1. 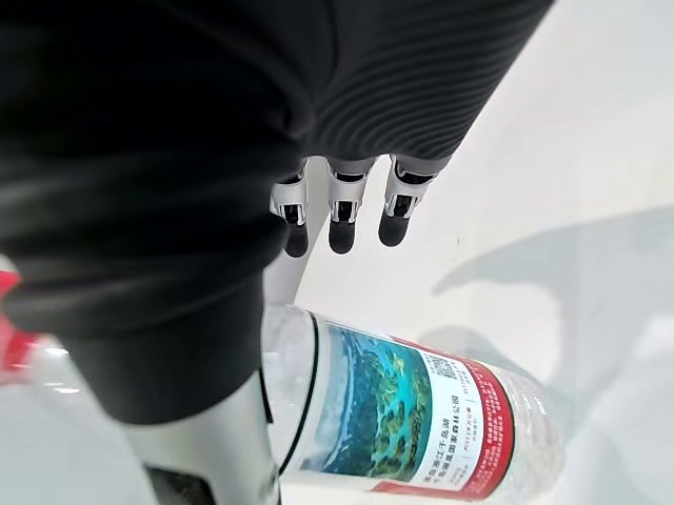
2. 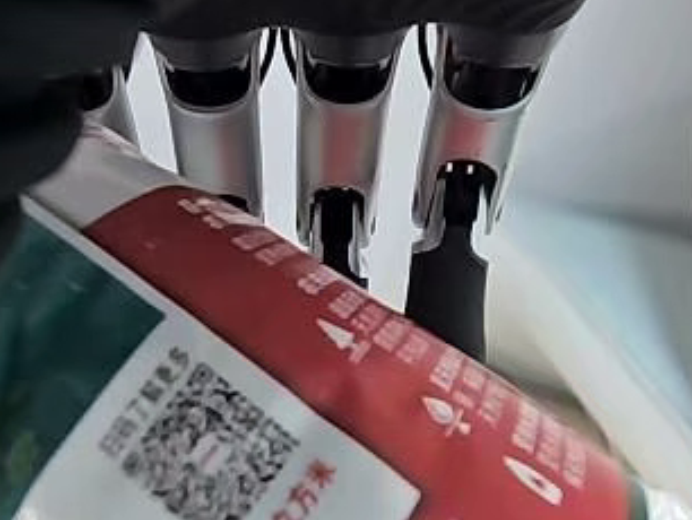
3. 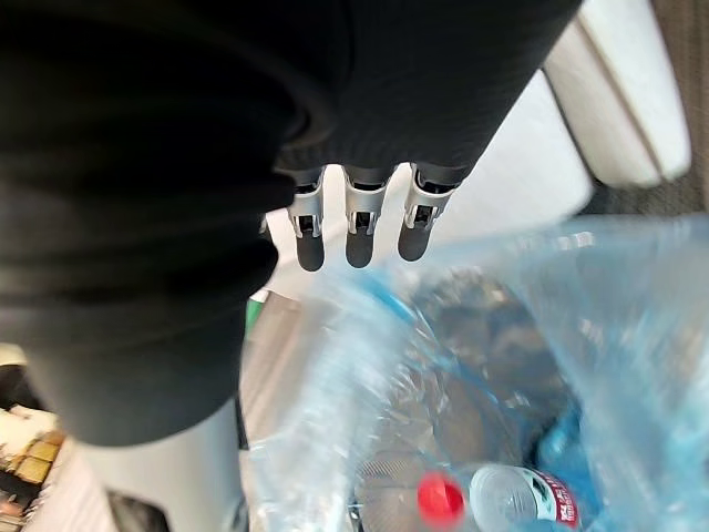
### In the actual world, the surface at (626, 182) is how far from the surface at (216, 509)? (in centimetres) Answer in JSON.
{"estimate_cm": 40.3}

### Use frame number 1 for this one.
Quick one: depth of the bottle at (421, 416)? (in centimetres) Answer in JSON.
{"estimate_cm": 11.7}

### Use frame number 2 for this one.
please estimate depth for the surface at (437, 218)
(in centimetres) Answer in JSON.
{"estimate_cm": 13.6}

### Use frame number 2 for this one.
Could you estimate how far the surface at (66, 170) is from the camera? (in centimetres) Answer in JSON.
{"estimate_cm": 8.6}

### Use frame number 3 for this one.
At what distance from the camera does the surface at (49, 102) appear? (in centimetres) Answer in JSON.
{"estimate_cm": 3.6}

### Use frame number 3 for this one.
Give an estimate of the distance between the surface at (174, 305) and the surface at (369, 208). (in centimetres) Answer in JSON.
{"estimate_cm": 10.1}

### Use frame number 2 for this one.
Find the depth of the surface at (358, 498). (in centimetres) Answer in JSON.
{"estimate_cm": 7.0}

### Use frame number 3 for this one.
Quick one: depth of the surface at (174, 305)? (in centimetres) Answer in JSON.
{"estimate_cm": 5.3}

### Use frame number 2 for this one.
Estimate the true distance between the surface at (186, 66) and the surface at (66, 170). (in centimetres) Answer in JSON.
{"estimate_cm": 2.9}

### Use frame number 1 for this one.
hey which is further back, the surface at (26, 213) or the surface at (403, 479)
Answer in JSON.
{"estimate": "surface at (403, 479)"}

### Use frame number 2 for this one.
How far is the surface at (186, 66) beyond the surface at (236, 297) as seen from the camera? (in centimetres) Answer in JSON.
{"estimate_cm": 2.5}

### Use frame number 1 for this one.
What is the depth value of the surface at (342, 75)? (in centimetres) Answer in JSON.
{"estimate_cm": 5.3}

